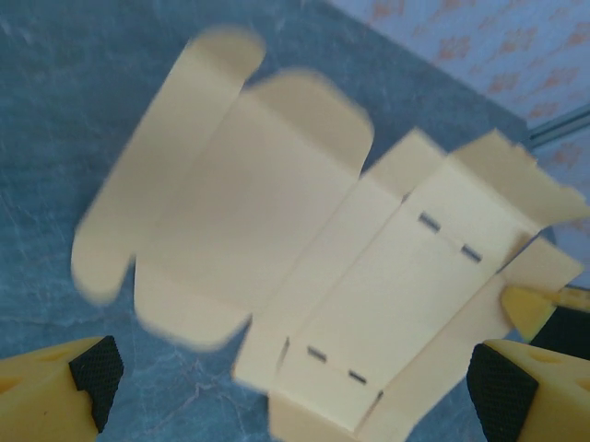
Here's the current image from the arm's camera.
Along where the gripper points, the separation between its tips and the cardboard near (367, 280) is 6.7 in.
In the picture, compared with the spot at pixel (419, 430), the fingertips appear higher.
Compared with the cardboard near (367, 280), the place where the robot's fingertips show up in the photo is lower.
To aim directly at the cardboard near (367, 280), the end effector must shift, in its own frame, down.
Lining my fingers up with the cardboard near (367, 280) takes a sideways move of 2.3 in to the right.
